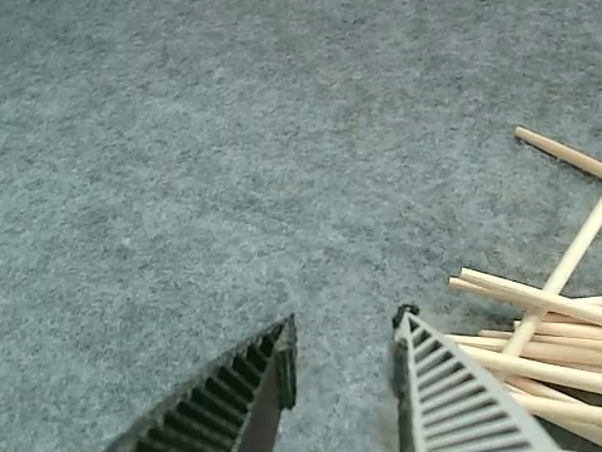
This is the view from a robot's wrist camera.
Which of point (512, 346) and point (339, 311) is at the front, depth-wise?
point (512, 346)
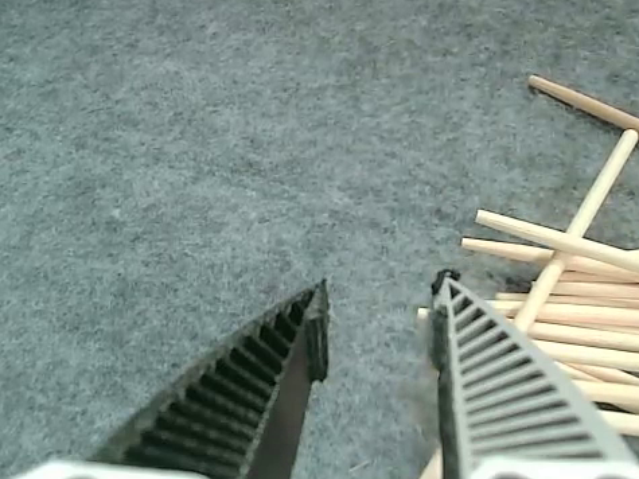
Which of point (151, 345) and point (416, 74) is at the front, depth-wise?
point (151, 345)
